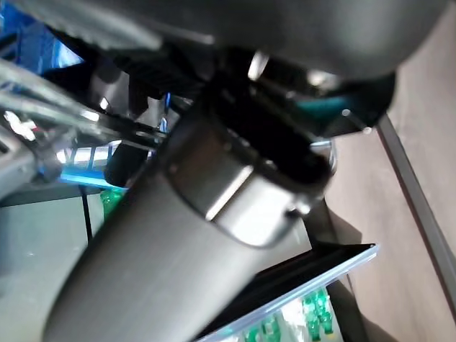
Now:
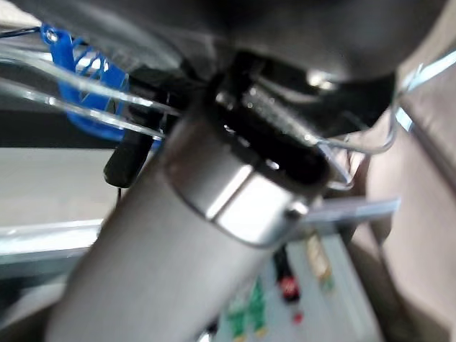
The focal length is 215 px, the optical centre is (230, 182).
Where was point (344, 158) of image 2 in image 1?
hidden
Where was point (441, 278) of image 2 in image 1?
[358, 201]
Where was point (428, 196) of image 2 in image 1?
[358, 136]
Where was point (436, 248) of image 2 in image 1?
[358, 178]
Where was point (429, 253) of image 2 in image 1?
[352, 183]
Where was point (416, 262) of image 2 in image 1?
[341, 190]
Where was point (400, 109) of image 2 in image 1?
hidden
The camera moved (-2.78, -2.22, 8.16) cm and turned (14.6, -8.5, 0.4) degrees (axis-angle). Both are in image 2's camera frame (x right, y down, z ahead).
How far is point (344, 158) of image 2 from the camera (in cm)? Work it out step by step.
Match in image 1: hidden, so can't triangulate
Estimated depth ≈ 98.6 cm
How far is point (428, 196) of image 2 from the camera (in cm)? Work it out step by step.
Match in image 1: (358, 136)
Lens distortion: small
Corrected for the turn = (358, 136) rotated by (-14.6, 8.5, -0.4) degrees = (402, 189)
Parallax in x = 402 - 428 = -26 px
Pixels from centre = 402 - 230 = 172 px
Depth = (focal length × move right - pixels from centre × move ahead) / parallax = (215 × (-2.78) - 172 × 8.16) / (-26) = (-597.7 - 1403.52) / (-26) = -2001.22 / (-26) = 77.0 cm
